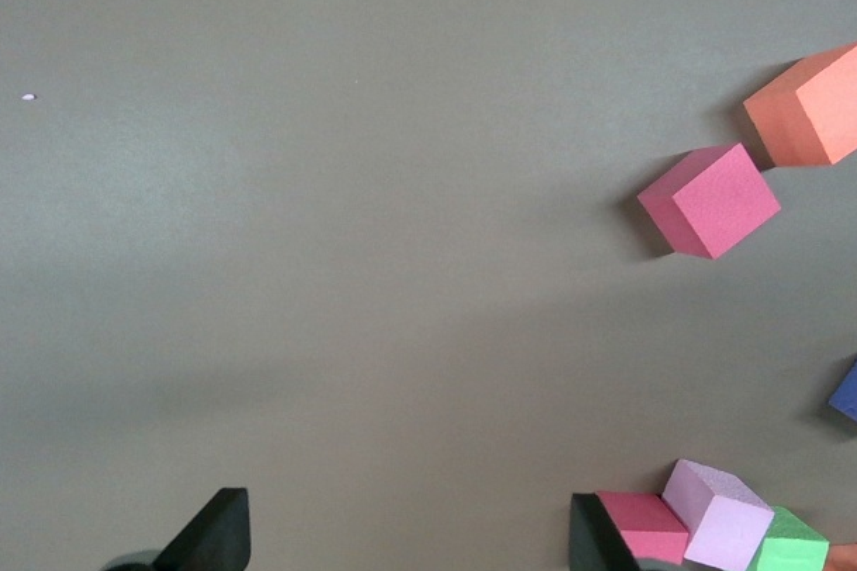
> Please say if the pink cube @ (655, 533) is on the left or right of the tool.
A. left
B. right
B. right
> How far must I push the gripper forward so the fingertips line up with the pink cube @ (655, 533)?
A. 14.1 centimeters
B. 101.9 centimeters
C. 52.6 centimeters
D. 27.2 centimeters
D. 27.2 centimeters
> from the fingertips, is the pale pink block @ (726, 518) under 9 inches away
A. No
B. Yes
A. No
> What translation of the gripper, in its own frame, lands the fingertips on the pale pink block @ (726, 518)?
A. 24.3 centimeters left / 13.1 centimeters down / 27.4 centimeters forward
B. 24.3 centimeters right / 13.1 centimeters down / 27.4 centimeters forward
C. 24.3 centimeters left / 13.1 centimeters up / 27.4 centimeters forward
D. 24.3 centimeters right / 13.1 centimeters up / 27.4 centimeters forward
B. 24.3 centimeters right / 13.1 centimeters down / 27.4 centimeters forward
